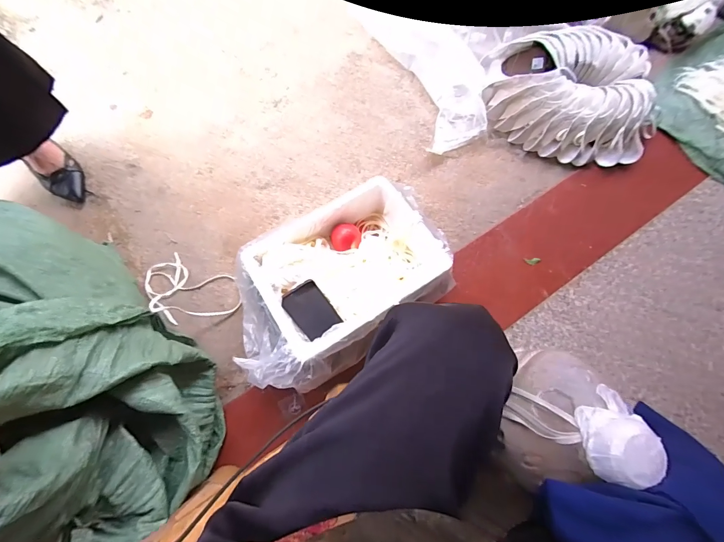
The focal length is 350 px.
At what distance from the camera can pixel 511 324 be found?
0.818 meters

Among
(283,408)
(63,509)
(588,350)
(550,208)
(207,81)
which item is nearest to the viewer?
(63,509)

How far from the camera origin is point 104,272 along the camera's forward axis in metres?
0.611

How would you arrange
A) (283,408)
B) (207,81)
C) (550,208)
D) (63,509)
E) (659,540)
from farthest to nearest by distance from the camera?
(207,81)
(550,208)
(283,408)
(63,509)
(659,540)

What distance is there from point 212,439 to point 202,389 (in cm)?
10.9

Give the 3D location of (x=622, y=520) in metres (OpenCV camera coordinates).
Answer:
(0.261, 0.250, 0.347)

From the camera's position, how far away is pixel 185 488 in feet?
1.802

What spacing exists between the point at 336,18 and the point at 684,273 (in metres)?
1.224

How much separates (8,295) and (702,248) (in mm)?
1510

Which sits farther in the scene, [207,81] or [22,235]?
[207,81]

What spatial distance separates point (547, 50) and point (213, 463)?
4.239 feet

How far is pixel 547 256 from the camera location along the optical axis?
86.9 centimetres

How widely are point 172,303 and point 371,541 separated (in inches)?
27.08

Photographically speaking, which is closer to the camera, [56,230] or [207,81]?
[56,230]

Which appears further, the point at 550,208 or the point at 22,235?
the point at 550,208

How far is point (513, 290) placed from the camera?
0.833 metres

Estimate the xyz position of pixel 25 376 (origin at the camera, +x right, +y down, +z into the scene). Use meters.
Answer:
(-0.399, 0.126, 0.410)

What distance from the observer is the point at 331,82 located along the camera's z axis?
3.347 feet

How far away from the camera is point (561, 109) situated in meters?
0.880

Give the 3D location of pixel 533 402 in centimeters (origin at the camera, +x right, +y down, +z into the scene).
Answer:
(23.2, 17.8, 46.8)

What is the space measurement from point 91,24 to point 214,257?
0.837 m

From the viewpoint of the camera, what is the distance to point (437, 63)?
1009 millimetres

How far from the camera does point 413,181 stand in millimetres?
927
